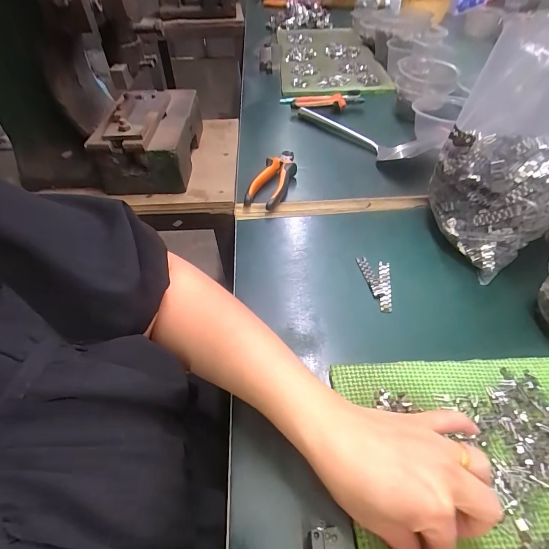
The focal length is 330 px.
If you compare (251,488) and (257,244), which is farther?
(257,244)

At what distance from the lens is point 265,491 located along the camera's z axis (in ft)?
0.868

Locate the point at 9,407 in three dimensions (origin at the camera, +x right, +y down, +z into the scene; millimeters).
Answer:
(-124, 62, 151)

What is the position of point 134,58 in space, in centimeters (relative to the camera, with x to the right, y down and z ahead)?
(-22.0, -33.9, 51.7)

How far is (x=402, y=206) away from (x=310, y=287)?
0.735ft

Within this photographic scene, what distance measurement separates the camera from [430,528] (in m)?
0.191

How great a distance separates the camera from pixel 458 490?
0.201 m

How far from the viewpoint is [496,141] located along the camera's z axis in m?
0.394

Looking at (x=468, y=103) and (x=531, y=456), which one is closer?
(x=531, y=456)

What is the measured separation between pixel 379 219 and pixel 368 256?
82 millimetres

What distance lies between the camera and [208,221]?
56.2 cm

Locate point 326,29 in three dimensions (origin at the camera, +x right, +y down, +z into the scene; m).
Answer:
(0.204, -0.968, 1.312)

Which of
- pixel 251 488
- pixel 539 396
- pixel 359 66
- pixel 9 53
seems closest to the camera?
pixel 251 488

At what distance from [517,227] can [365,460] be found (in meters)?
0.332

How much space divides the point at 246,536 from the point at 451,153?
0.447 m

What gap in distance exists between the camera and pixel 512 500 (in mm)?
252

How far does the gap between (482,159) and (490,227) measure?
0.080 meters

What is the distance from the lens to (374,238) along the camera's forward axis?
452mm

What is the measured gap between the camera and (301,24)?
124.5 cm

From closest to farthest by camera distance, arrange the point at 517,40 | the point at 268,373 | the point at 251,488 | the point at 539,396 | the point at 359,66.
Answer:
the point at 268,373 < the point at 251,488 < the point at 539,396 < the point at 517,40 < the point at 359,66

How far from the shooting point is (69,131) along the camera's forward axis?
1.747 ft

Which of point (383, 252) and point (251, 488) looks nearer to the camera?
point (251, 488)

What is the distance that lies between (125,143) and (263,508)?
49.5cm
